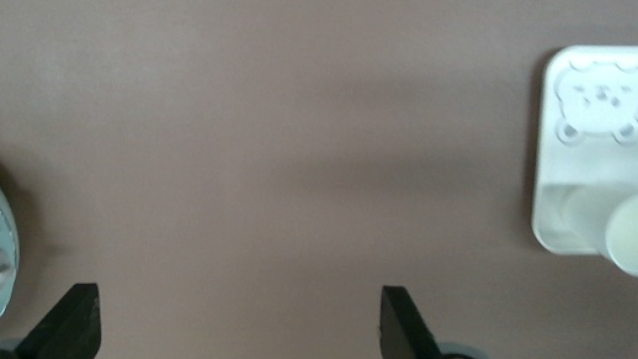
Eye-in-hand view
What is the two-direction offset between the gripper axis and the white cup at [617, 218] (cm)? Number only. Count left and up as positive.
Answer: [-33.1, -4.2]
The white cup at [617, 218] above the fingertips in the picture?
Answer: yes
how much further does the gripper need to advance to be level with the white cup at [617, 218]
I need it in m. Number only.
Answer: 0.270
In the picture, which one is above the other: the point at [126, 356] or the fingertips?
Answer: the fingertips
